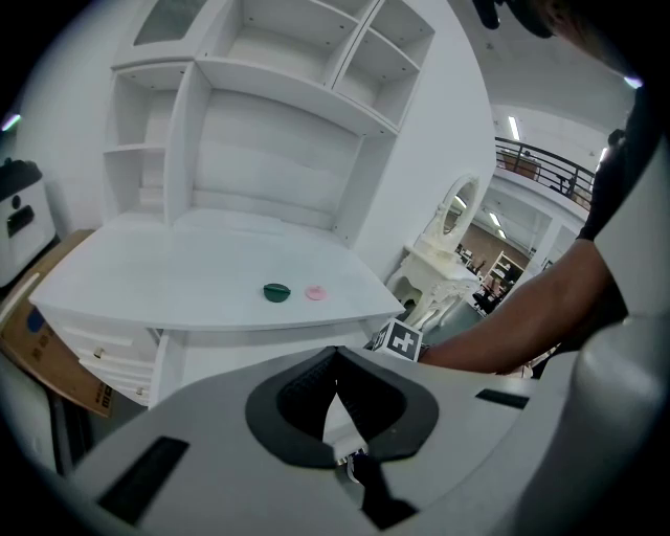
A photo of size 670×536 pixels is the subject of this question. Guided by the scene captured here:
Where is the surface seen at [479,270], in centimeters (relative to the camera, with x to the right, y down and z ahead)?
(587.2, 4.9, 499.6)

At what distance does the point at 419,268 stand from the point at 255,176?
1210 millimetres

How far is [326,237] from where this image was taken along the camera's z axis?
29.02 inches

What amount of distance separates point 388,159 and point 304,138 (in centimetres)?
36.8

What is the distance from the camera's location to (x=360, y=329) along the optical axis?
506 millimetres

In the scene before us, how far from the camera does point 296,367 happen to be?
7.1 centimetres

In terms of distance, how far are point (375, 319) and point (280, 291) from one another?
326mm

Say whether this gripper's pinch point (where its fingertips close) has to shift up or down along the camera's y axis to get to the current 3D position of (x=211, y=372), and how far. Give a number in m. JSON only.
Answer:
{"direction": "down", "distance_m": 0.157}

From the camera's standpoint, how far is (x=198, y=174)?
47.3 centimetres

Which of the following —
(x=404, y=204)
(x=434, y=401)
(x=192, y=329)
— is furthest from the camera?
(x=404, y=204)

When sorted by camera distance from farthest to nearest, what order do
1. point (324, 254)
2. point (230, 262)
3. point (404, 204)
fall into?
point (404, 204)
point (324, 254)
point (230, 262)

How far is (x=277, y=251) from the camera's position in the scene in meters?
0.47

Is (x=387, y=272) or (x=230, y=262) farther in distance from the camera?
(x=387, y=272)

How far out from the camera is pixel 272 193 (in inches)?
25.56

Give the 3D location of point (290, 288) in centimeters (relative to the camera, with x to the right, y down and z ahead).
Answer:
(-9.8, 4.4, 35.6)

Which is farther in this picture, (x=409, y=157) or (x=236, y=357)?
(x=409, y=157)

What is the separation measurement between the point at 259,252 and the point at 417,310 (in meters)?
1.16

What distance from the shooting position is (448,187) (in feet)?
3.43

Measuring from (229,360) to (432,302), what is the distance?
1.28 metres

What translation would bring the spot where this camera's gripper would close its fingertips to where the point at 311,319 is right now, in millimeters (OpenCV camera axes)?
(-51, 46, 192)

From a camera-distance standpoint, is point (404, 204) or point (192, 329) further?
point (404, 204)

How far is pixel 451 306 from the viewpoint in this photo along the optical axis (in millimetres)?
1666

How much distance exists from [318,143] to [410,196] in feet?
2.27

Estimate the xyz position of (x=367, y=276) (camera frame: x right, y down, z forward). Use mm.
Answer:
(121, 26, 542)

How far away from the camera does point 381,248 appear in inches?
44.98

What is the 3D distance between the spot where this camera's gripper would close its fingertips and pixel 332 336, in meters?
0.36

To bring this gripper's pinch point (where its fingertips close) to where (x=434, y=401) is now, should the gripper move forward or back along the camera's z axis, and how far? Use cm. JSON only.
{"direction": "back", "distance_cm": 6.8}
